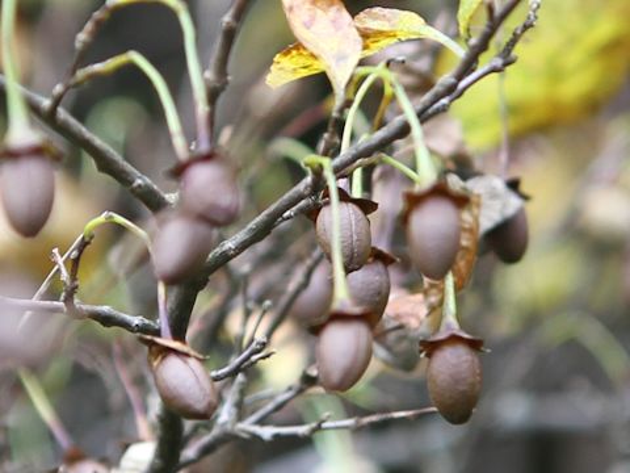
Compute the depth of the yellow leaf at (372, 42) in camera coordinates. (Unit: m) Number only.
0.332
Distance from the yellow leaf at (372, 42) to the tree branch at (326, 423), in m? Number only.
0.069
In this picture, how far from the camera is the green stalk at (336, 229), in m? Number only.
0.289
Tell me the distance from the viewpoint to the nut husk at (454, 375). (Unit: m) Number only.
0.303
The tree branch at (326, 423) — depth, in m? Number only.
0.344
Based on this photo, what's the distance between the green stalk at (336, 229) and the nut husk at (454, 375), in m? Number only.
0.033
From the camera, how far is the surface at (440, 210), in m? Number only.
0.286
